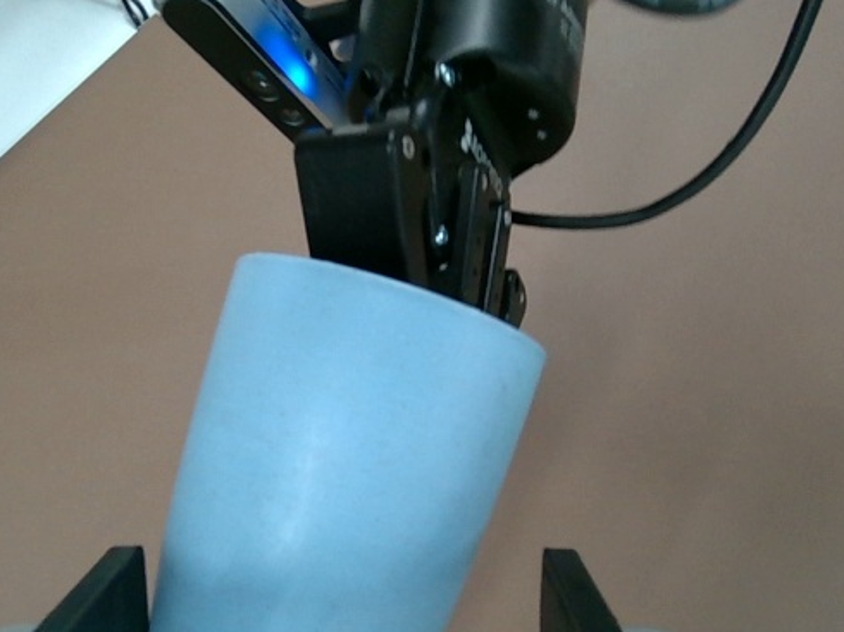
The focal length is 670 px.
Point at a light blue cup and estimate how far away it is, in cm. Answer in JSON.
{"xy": [364, 405], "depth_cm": 12.4}
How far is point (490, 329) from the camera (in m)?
0.129
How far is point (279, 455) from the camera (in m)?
0.126
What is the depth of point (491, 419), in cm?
13.4
